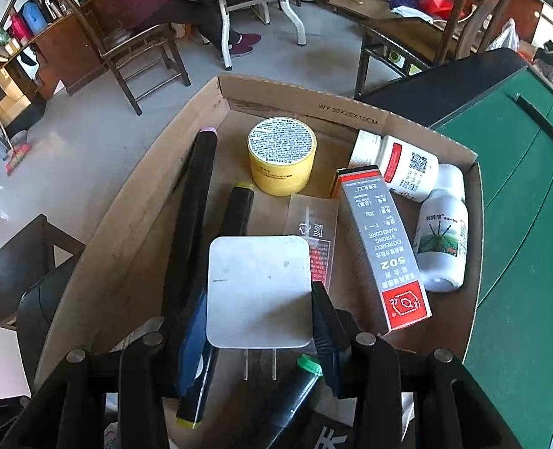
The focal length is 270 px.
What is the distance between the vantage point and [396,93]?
0.759 ft

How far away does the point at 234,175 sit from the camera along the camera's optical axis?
0.585ft

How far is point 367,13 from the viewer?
1609 mm

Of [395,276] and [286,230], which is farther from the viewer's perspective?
[286,230]

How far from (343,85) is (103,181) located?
1431 mm

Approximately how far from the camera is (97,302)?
135 millimetres

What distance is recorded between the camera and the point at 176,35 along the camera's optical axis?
1.795 m

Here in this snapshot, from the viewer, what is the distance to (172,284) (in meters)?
0.137

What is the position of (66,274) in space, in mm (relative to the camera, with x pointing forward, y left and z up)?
(171, 174, -44)

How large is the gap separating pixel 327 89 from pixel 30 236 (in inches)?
59.48

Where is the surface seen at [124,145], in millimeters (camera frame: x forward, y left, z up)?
(1291, 850, 442)

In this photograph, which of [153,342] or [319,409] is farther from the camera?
[319,409]

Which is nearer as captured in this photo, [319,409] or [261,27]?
[319,409]

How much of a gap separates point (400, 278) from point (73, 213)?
5.011ft

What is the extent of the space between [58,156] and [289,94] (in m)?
1.964

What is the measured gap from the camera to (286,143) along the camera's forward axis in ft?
0.489

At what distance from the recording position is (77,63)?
1.570 metres

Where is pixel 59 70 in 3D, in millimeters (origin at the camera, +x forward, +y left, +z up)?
(1503, 1915, 1380)

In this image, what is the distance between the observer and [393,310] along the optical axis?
0.385ft

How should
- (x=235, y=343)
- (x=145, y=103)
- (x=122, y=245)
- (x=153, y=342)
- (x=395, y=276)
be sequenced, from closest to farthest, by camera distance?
(x=153, y=342) → (x=235, y=343) → (x=395, y=276) → (x=122, y=245) → (x=145, y=103)

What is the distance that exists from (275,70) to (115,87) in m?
1.259

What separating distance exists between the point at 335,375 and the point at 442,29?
4.738ft

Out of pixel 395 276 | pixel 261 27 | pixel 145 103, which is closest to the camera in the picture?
pixel 395 276
